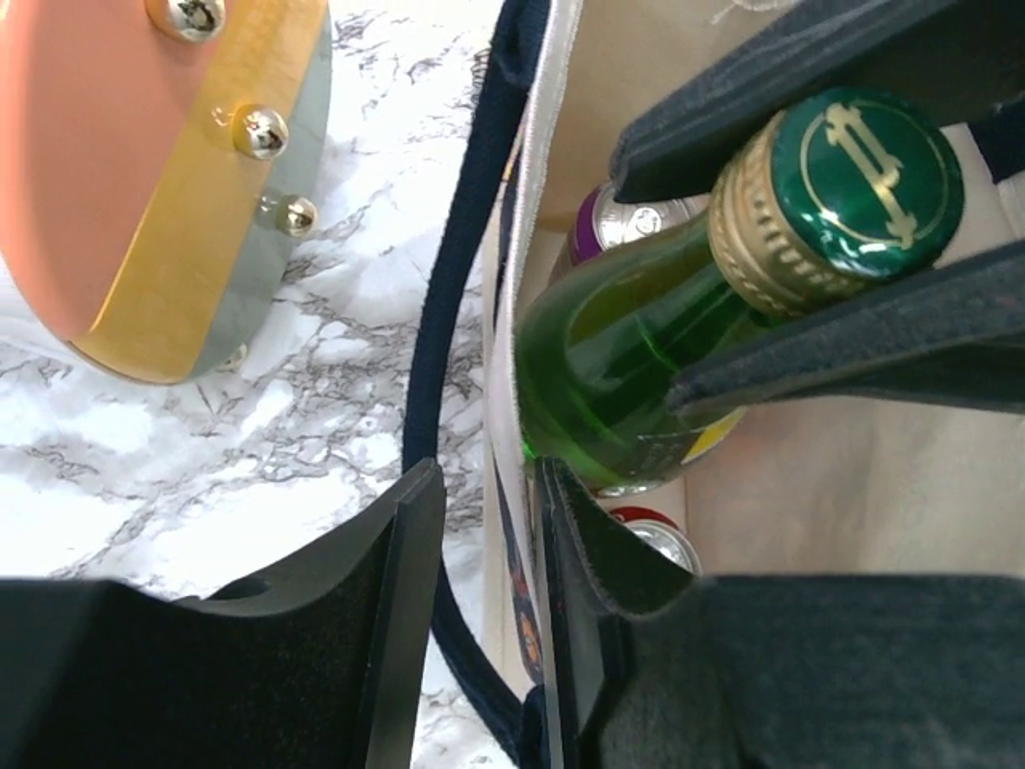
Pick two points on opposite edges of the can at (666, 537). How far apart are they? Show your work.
Actual span ≈ 4.1 cm
Edges: (626, 507), (699, 562)
Apparent span = √((699 − 626)² + (562 − 507)²) = 91 px
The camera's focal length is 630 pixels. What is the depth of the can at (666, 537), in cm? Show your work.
Distance = focal length × actual span / apparent span = 630 × 4.1 / 91 = 28.4 cm
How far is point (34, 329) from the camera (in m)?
0.203
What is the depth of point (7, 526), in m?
0.354
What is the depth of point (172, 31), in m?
0.196
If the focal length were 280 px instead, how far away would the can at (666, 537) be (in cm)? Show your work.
Distance = focal length × actual span / apparent span = 280 × 4.1 / 91 = 12.6 cm
